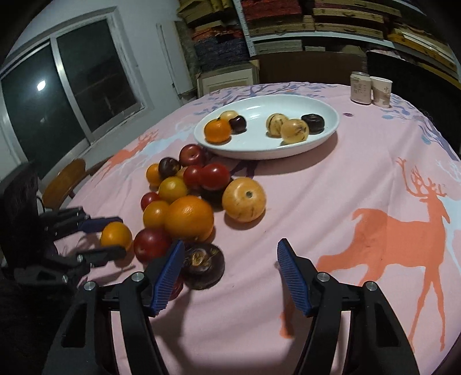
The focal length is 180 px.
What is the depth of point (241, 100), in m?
0.375
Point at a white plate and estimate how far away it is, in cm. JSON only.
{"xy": [298, 104], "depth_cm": 32.8}
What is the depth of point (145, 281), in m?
0.071
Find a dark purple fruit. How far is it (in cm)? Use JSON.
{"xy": [168, 166], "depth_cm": 23.6}
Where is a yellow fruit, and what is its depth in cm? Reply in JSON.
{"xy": [172, 188], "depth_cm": 20.1}
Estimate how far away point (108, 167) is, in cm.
37.3
